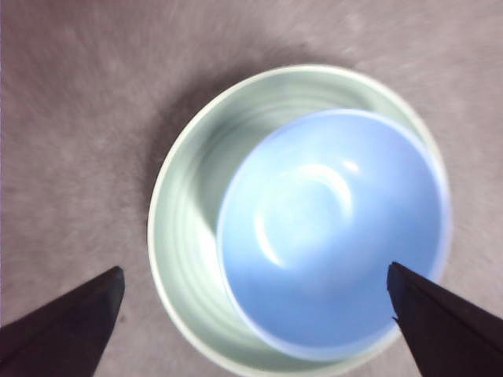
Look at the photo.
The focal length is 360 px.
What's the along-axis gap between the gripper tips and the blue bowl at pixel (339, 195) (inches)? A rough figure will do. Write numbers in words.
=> Five inches
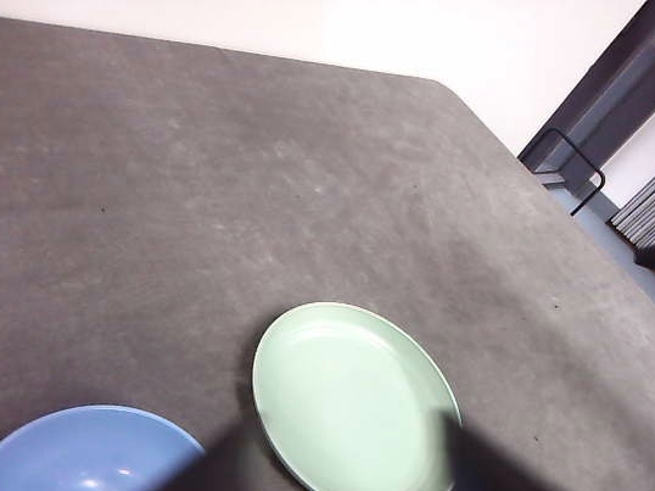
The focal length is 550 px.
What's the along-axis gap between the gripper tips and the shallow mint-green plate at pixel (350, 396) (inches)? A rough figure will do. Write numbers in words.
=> Twelve inches
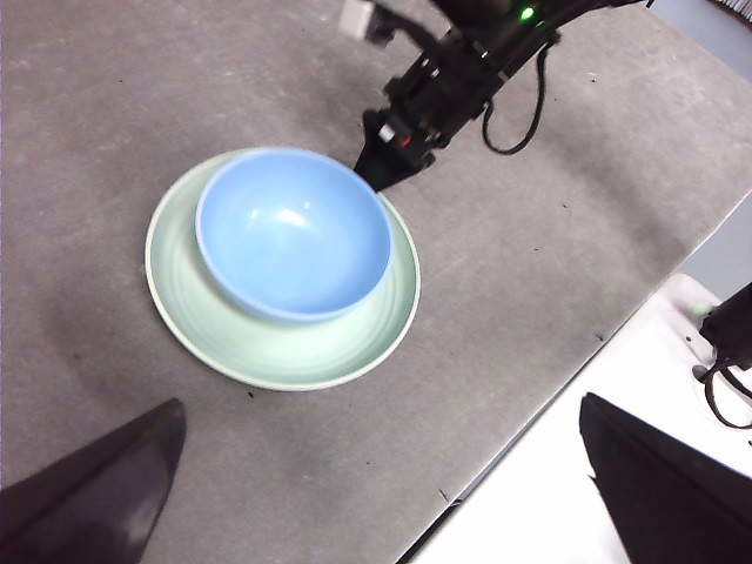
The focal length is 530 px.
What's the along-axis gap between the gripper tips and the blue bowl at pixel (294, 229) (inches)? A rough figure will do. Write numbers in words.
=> Thirteen inches
